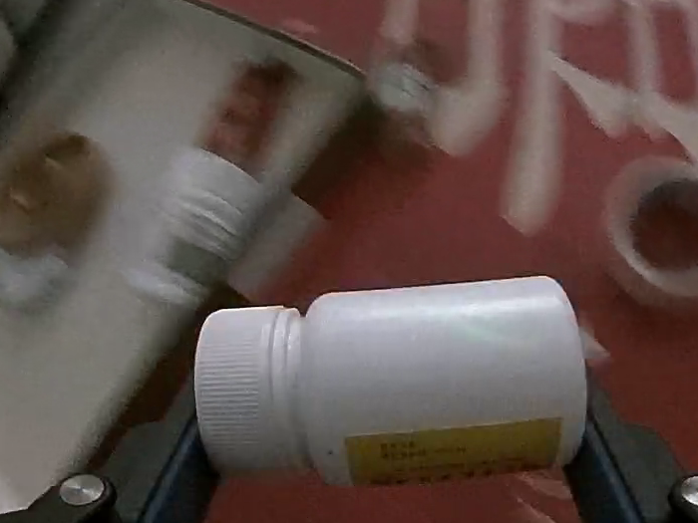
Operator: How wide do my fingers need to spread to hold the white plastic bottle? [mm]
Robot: Approximately 32 millimeters.
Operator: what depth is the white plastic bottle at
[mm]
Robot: It's roughly 90 millimeters from the lens.
